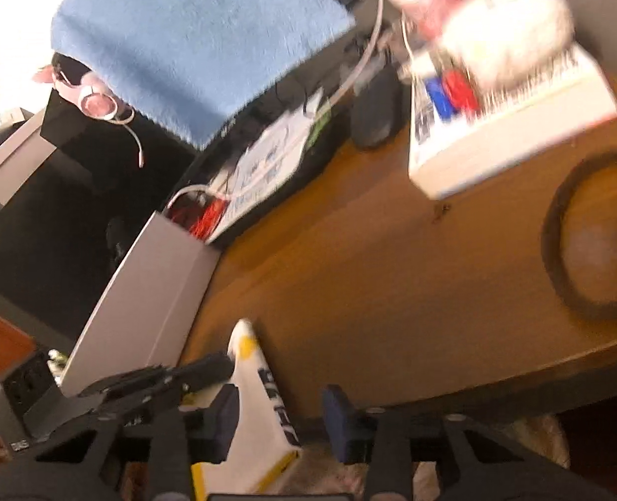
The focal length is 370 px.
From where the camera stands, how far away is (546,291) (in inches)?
4.76

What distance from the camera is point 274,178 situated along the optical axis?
16.12 inches

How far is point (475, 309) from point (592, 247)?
58mm

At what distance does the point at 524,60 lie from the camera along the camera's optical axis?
0.147m

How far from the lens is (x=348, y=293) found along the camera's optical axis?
227 millimetres

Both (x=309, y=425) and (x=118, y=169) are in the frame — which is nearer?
(x=309, y=425)

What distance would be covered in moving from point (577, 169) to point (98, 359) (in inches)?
16.85

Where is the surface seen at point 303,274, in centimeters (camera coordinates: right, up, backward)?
(-0.4, -1.9, -29.0)

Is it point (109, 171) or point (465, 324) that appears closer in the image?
point (465, 324)

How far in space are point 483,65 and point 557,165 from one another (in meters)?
0.062

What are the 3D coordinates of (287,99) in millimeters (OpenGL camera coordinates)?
(-33, 268, -616)

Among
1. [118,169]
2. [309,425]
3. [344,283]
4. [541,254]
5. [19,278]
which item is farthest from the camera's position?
[118,169]

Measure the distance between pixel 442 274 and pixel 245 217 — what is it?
1.092 feet

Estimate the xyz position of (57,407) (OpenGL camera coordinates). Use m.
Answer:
(-0.199, -0.118, -0.224)

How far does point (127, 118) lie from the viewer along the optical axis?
1.861ft

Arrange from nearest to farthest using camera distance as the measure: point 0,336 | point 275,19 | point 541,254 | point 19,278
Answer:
point 541,254 < point 275,19 < point 19,278 < point 0,336

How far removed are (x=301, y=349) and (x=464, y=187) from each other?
140 mm

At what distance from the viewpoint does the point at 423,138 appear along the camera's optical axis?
21.1 cm

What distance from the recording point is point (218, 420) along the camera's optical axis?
8.7 cm

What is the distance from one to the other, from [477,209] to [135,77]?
52.5cm

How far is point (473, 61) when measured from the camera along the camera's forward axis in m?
0.164

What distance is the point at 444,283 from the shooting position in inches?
6.64

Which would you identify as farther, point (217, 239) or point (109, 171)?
point (109, 171)
